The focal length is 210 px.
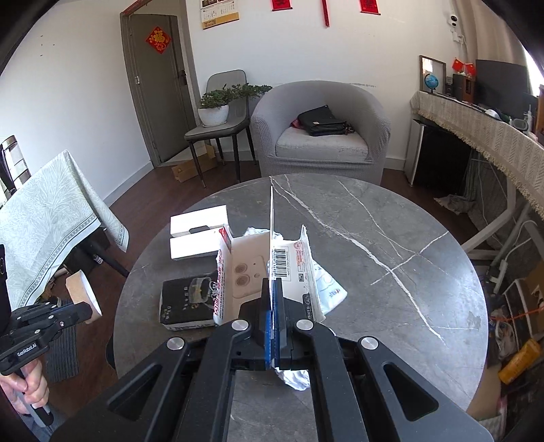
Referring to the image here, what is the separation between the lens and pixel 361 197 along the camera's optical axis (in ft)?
1.074

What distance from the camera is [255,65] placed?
1.215 meters

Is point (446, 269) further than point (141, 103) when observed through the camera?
No

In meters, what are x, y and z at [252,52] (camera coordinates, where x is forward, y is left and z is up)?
(1.145, 0.145, 1.329)

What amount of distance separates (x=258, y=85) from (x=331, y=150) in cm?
77.3

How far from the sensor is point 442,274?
7.52 inches

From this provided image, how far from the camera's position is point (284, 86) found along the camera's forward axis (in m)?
1.159

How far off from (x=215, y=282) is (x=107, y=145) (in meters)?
2.180

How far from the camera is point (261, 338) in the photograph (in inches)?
2.99

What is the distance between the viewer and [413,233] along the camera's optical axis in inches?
9.92

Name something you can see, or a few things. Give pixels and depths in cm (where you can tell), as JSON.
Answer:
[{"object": "cloth-covered table", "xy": [47, 217]}, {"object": "long shelf", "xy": [493, 136]}, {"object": "grey armchair", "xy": [323, 132], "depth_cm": 106.1}]

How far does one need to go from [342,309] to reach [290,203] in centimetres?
19.2

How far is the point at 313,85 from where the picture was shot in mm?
1172

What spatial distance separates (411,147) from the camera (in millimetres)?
1187

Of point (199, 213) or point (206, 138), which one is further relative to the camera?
point (206, 138)

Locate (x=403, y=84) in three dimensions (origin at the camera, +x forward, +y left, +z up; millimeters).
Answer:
(1012, -963, 1052)

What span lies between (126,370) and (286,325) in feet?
0.668

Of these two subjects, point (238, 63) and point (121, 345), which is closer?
point (121, 345)
